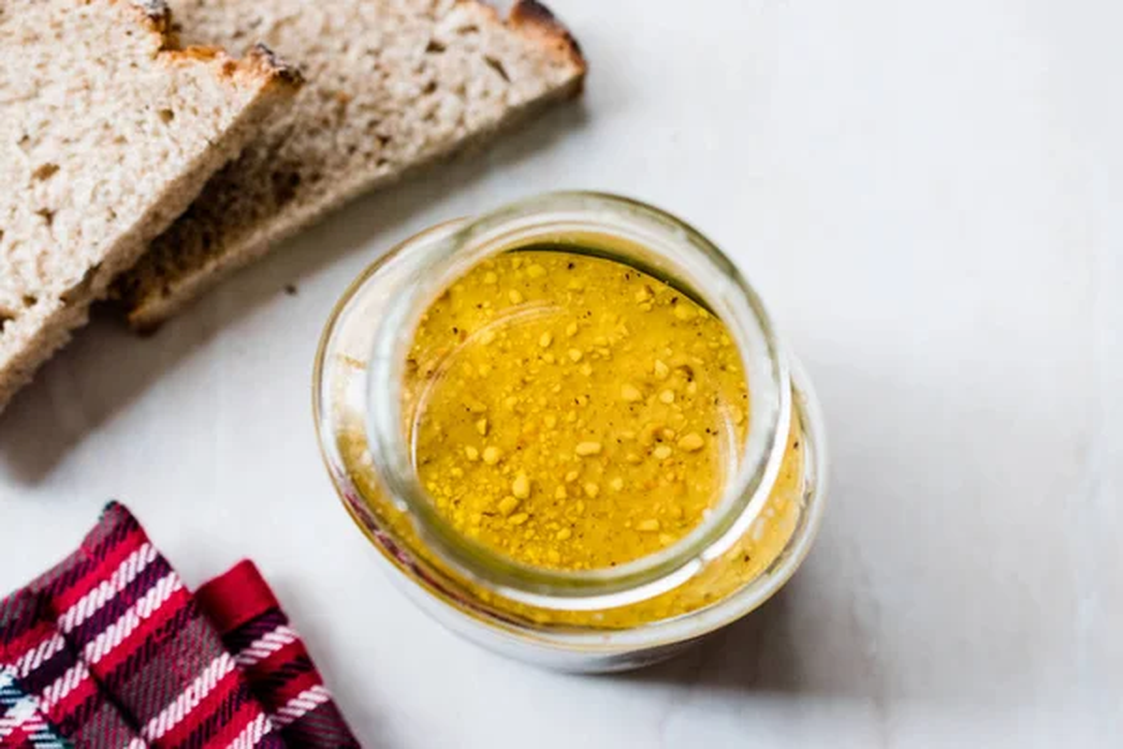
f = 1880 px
The glass jar near 539,594 is approximately 8.5 centimeters in width.
